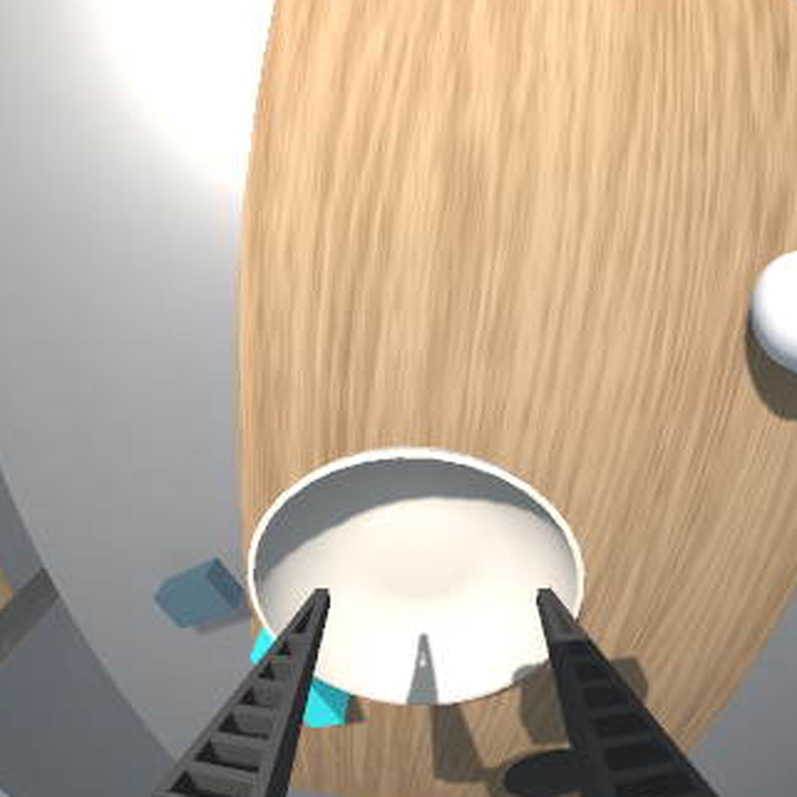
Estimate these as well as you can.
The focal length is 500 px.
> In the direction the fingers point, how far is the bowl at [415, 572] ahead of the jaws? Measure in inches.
4.1 in.
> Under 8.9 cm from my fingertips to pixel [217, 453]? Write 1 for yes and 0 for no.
0
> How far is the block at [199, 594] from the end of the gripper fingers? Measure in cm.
18.2 cm.
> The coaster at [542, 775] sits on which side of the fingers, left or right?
Right.
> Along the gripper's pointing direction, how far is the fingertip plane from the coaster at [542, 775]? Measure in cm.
10.8 cm.
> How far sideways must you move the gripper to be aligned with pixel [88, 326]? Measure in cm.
18.4 cm left.
